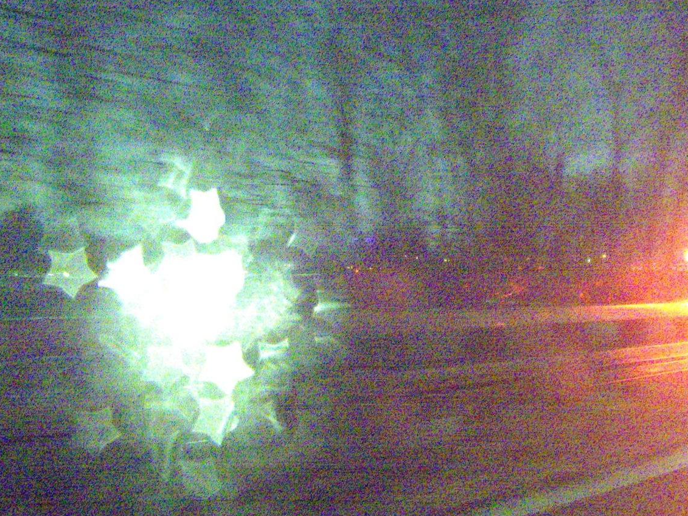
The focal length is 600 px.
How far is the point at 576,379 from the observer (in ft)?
21.3

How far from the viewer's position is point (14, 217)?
10.1 meters

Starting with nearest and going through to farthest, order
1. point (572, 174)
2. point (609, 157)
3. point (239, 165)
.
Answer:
point (239, 165) < point (572, 174) < point (609, 157)

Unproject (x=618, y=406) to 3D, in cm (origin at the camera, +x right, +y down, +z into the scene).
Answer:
(291, 154, 684)

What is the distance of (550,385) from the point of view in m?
6.24

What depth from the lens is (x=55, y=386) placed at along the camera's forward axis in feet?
54.0

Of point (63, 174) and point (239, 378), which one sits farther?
point (239, 378)

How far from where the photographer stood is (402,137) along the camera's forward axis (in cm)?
1320

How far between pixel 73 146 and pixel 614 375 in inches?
301

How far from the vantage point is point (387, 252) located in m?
13.4

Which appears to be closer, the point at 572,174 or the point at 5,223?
the point at 5,223

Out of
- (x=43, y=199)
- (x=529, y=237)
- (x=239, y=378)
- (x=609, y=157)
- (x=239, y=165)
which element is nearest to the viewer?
(x=239, y=165)

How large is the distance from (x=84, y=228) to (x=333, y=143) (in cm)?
409

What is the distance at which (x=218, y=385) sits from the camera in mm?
14703

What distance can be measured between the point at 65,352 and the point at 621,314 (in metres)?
5.86

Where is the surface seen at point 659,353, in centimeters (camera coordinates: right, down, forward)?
(344, 103, 711)

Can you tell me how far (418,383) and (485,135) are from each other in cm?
729

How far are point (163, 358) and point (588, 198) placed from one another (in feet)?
44.9

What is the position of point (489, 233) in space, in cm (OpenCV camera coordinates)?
(303, -49, 1324)

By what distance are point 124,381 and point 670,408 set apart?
1483cm

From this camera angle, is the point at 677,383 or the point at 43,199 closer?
the point at 677,383

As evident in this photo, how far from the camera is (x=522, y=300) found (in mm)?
5978

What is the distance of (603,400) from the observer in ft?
22.8
